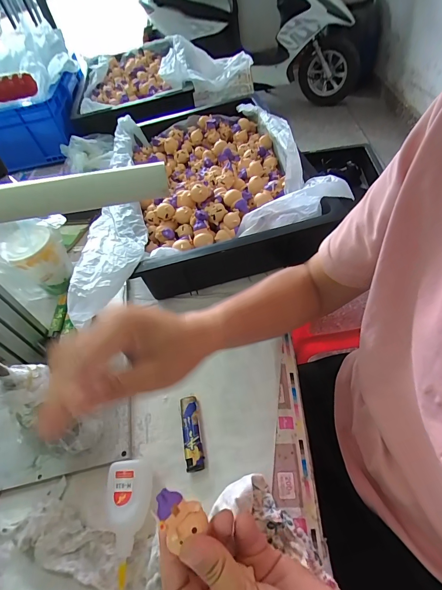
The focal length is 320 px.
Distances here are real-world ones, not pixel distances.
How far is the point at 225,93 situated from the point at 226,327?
87.1 centimetres

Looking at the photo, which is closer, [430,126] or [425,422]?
[430,126]

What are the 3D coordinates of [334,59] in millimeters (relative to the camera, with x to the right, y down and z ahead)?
(723, -1499, 2052)

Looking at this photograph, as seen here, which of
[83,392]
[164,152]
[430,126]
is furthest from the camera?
[164,152]

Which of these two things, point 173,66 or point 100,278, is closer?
point 100,278

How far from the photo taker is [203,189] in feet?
1.591

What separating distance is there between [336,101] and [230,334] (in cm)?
234.2

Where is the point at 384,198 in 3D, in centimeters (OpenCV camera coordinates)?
(14.2, -8.3, 28.0)

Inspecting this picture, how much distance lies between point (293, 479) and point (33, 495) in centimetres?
28.2

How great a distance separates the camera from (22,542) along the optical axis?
0.315m

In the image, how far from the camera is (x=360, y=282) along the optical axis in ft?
1.140

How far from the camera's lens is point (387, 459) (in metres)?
0.355

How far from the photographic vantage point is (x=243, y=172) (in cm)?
56.8

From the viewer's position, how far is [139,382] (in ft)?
0.723

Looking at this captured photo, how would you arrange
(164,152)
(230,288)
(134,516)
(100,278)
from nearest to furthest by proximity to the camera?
(134,516), (100,278), (230,288), (164,152)

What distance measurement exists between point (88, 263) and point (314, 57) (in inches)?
89.83

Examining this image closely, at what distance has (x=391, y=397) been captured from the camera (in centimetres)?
33.9

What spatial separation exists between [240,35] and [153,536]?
257.3 cm

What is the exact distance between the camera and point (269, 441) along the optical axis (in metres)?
0.358

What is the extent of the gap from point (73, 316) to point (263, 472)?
0.908ft

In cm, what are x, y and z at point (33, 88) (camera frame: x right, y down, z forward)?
(-19.7, -21.7, 33.9)

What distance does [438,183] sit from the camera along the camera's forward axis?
23.5 centimetres

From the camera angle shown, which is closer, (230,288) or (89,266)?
(89,266)
